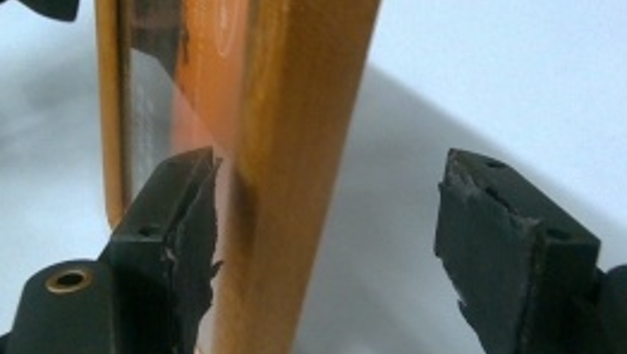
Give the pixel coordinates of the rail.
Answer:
[321,25]

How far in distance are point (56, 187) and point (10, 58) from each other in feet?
0.573

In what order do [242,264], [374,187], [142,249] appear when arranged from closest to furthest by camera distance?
[142,249] → [242,264] → [374,187]

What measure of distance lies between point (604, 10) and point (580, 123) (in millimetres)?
79

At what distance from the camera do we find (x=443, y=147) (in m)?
0.236

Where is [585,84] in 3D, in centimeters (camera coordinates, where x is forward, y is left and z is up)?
(24.0, -12.1, 4.1)

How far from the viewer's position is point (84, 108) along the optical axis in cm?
32.1

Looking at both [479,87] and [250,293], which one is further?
[479,87]

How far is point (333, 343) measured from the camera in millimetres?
190

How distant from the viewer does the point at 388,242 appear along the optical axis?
0.212 metres

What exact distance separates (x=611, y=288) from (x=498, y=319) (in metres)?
0.018

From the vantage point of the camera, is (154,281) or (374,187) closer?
(154,281)

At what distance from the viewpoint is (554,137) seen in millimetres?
226

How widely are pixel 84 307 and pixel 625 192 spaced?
203mm

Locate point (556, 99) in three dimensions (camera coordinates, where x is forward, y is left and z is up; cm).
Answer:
(23.9, -10.8, 3.5)

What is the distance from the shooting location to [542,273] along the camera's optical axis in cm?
7.5

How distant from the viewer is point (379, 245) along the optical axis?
0.211 metres

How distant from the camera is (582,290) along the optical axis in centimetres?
7.6
